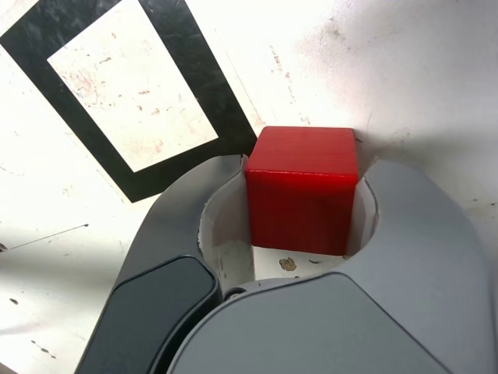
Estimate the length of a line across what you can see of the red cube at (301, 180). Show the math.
Actual size ≈ 5.4 cm
Endpoints: (299, 251), (303, 127)
Size in the image = √((303 − 299)² + (251 − 127)²) = 124 px
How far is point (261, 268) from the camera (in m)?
0.204
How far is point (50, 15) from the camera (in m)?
0.136
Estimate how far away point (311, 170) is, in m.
0.107
